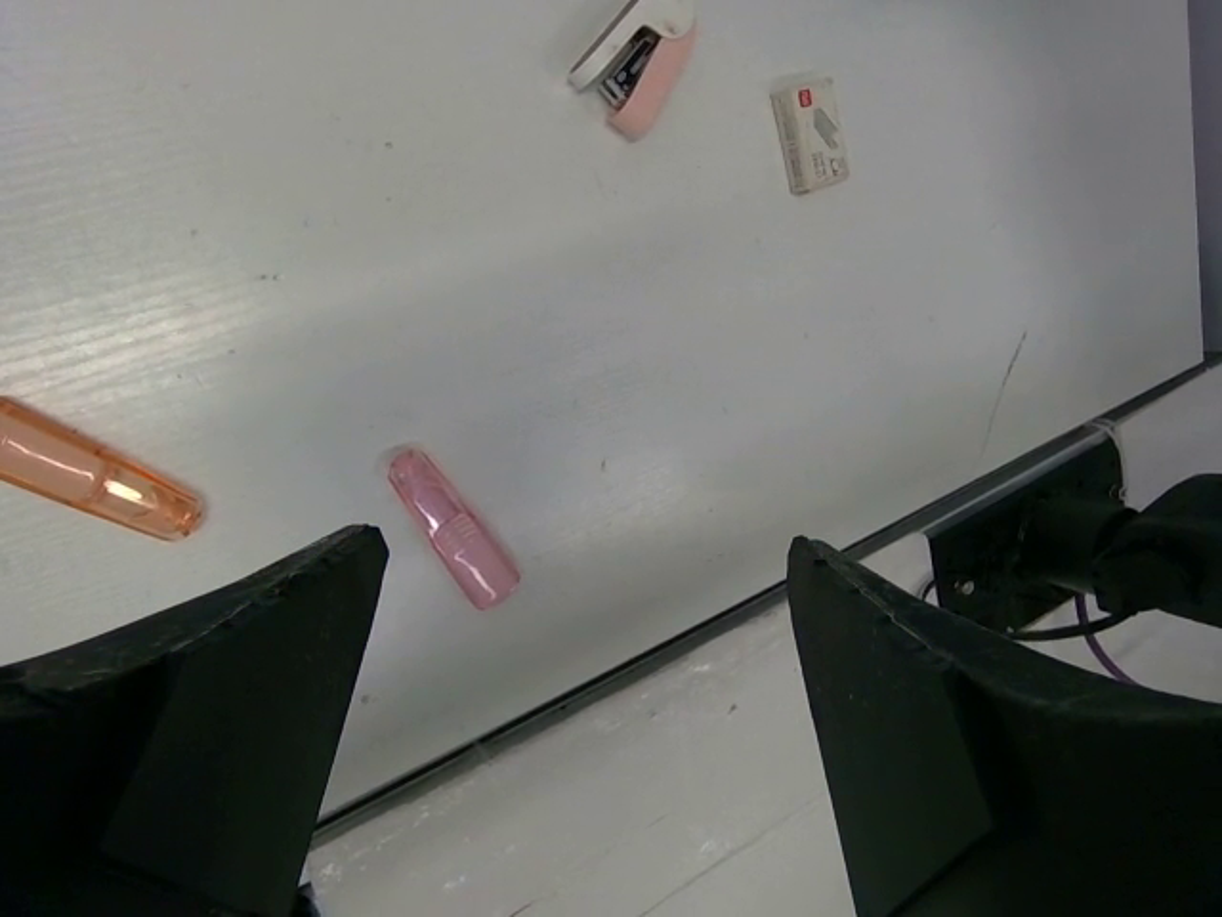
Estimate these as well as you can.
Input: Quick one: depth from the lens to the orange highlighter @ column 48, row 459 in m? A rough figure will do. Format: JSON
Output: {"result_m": 0.28}
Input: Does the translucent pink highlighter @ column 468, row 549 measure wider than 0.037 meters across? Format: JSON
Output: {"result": false}
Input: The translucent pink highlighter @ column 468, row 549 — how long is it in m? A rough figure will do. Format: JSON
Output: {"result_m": 0.09}
